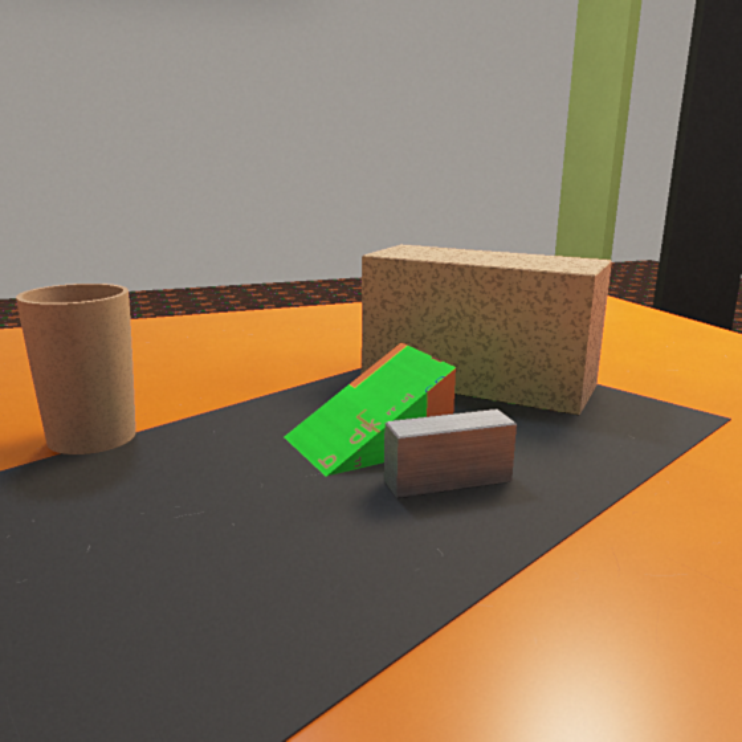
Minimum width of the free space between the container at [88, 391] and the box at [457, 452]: 14.4 centimetres
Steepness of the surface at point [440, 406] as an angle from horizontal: 90°
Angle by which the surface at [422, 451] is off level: 90°
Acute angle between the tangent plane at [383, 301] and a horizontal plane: 90°
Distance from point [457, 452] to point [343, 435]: 6.8 centimetres
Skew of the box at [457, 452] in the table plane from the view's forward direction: 73°
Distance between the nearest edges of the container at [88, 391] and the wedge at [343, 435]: 8.3 centimetres
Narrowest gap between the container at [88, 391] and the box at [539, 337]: 15.5 centimetres
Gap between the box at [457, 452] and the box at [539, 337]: 9.2 centimetres
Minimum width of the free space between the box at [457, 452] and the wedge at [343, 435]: 1.8 centimetres
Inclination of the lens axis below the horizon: 18°
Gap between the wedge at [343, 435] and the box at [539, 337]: 4.8 centimetres
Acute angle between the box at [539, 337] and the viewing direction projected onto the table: 63°
